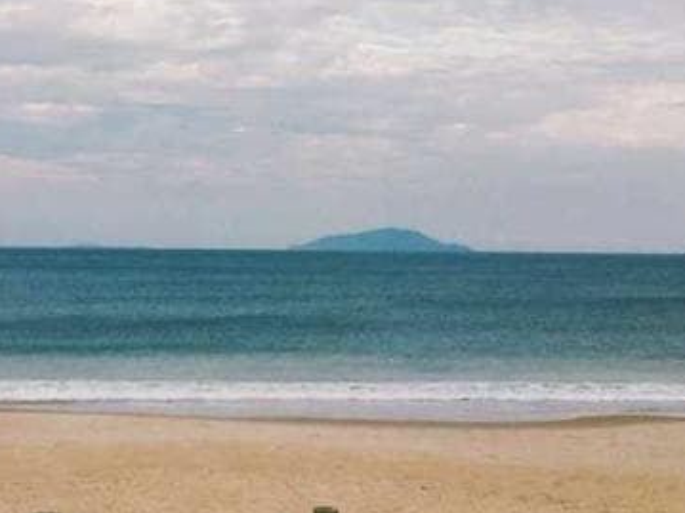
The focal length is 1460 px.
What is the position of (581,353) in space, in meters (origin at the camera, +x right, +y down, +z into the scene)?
(8.90, 3.64, 56.40)

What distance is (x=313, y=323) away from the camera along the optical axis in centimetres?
7203

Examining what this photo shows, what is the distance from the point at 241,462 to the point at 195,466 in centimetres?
93

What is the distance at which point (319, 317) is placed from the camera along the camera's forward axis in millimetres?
76256

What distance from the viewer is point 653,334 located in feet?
225

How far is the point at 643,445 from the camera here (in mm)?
27982

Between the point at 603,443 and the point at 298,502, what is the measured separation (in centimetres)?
931

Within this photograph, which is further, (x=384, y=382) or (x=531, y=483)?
(x=384, y=382)

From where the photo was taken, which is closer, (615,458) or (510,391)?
(615,458)

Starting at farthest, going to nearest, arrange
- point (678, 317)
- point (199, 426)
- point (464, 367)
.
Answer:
point (678, 317) > point (464, 367) > point (199, 426)

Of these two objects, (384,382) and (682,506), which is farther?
(384,382)

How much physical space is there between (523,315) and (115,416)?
52.5 m

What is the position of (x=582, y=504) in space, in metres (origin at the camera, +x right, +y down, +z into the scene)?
(3.34, 3.47, 21.13)

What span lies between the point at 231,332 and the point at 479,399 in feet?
94.1

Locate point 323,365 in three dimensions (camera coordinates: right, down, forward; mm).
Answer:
(-658, 3620, 49046)

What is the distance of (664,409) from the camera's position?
116 ft

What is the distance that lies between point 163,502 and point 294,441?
676cm

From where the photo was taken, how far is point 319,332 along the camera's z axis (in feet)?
216

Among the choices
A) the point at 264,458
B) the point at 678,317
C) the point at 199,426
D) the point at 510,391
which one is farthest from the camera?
the point at 678,317

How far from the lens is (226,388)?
39.8 m

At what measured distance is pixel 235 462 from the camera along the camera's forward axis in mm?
23998

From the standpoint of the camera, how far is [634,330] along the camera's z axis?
71185 mm

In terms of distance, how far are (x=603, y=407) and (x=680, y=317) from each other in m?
47.3
